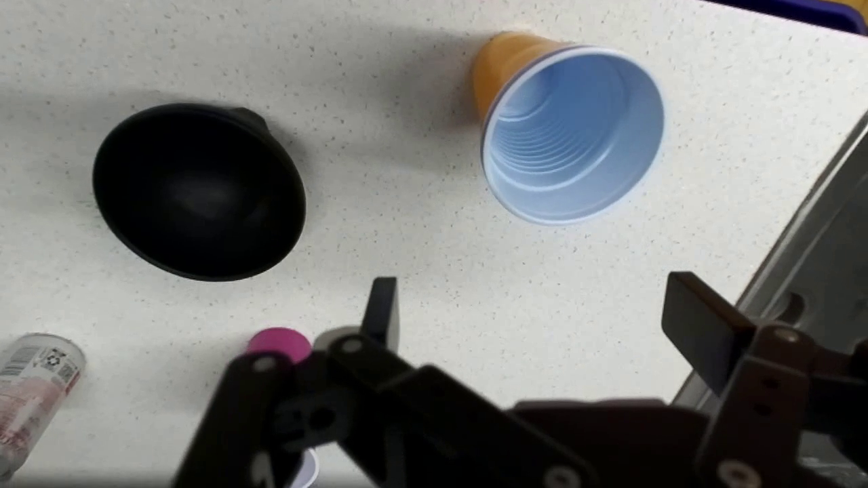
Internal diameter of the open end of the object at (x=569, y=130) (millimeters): 85 mm
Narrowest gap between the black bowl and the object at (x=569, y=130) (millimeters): 111 mm
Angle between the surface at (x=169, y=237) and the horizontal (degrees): 77°
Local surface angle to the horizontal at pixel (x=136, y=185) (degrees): 67°
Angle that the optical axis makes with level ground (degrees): 56°
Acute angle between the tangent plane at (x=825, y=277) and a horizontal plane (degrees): 2°
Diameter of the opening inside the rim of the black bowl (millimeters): 114 mm
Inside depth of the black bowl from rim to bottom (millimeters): 51 mm
